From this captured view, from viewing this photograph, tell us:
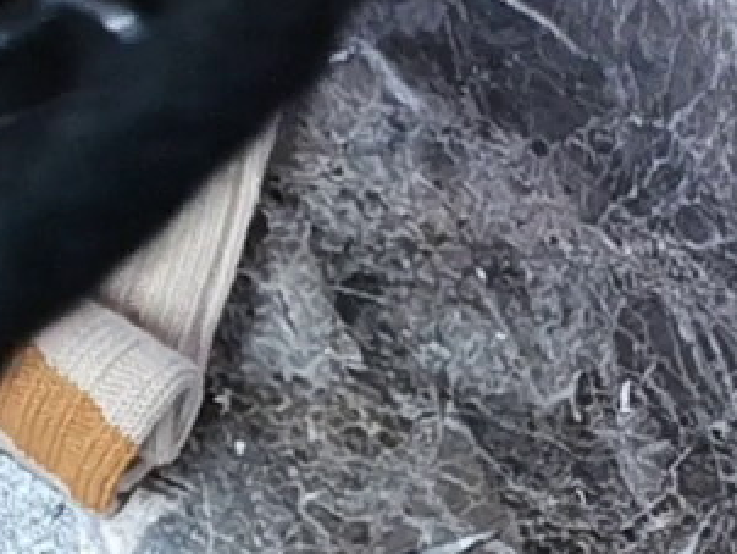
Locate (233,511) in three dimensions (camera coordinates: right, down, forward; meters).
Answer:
(-0.024, 0.041, 0.141)

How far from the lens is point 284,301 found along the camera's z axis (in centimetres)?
15.0

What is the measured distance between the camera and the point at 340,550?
140 millimetres

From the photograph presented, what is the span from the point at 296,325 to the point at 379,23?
0.063m

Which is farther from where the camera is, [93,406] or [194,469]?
[194,469]

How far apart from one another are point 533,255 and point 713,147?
46mm

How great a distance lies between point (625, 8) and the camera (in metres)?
0.166

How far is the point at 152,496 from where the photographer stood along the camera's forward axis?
141 mm

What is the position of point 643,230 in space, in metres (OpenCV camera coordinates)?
(0.052, -0.010, 0.155)

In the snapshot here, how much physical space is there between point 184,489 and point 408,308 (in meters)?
0.051

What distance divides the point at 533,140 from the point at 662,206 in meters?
0.028

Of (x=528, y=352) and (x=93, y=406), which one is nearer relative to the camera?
(x=93, y=406)

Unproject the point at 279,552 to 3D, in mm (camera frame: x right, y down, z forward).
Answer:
(-15, 48, 140)

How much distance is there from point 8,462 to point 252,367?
0.162ft

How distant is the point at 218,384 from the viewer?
0.146m

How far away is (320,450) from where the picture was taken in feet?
0.472

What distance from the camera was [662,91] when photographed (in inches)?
6.36

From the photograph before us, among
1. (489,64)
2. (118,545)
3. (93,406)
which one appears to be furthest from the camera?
(489,64)

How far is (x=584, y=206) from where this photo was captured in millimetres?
155

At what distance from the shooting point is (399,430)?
14.5 centimetres

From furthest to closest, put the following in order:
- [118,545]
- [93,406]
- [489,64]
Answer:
[489,64], [118,545], [93,406]

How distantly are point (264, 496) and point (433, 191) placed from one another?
64mm
